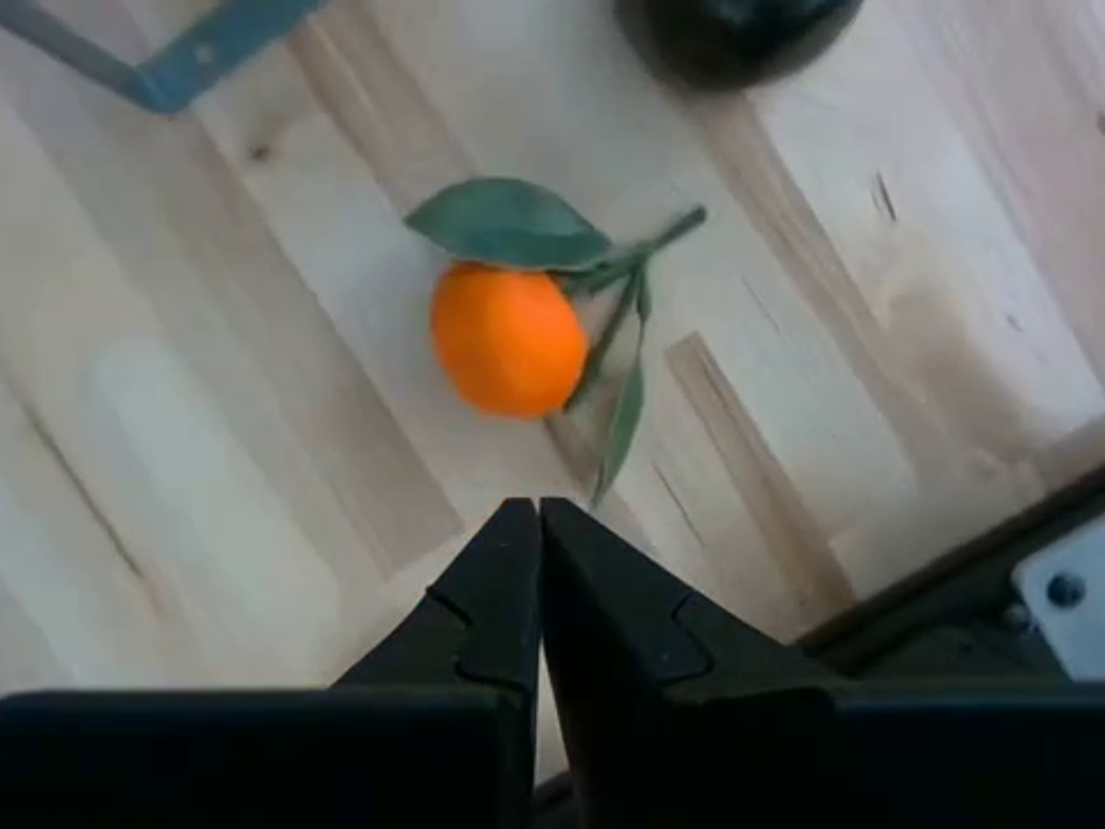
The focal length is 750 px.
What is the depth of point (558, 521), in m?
0.096
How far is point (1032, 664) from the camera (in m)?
0.163
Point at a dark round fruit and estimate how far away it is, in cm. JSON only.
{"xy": [726, 44], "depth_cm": 17.1}
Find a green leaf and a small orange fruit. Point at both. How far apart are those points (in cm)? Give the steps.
Green leaf: pixel (496, 219), depth ≈ 18.4 cm
Small orange fruit: pixel (512, 344), depth ≈ 18.0 cm
Offset across the image ≈ 3.1 cm
Depth offset = 18.4 − 18.0 = 0.4 cm
Straight-line distance = √(offset across the image² + depth offset²) = √(3.1² + 0.4²) = 3.1 cm
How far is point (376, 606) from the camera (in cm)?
23.0
